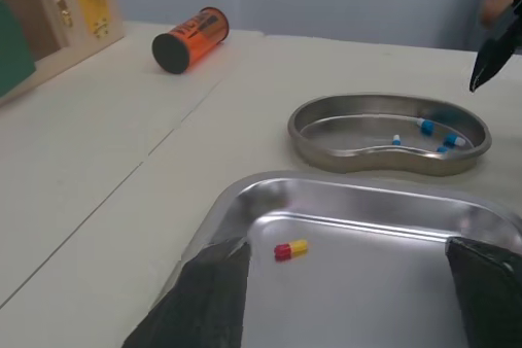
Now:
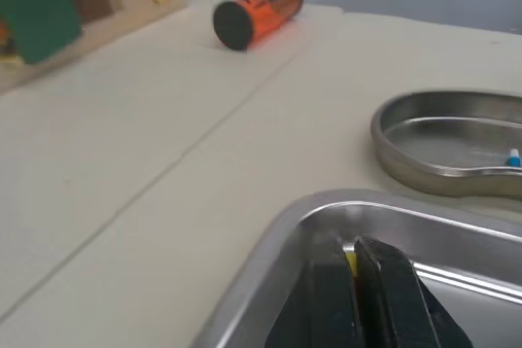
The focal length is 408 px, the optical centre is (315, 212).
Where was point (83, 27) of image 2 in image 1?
[36, 63]
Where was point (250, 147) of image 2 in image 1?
[196, 151]
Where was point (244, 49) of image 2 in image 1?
[182, 73]
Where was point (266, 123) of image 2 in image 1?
[206, 131]
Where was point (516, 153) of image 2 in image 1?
[397, 137]
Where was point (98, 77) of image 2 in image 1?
[55, 106]
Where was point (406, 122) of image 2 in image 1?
[316, 121]
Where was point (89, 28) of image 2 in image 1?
[39, 63]
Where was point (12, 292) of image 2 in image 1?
[23, 271]
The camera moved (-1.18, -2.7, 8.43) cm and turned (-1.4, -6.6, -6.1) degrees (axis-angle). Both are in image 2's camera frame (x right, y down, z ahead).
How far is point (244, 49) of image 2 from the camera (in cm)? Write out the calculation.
Same point in image 1: (182, 73)
Lens distortion: small
With the camera's turn undone = (182, 73) rotated by (1.4, 6.6, 6.1) degrees = (247, 55)
Shift in y = 55 - 49 = 6 px, too small to triangulate
Depth by eye: about 43.7 cm
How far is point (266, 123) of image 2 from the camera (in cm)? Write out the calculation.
Same point in image 1: (206, 131)
Lens distortion: small
With the camera's turn undone = (206, 131) rotated by (1.4, 6.6, 6.1) degrees = (264, 114)
Shift in y = 114 - 123 = -9 px, too small to triangulate
Depth by eye: about 32.2 cm
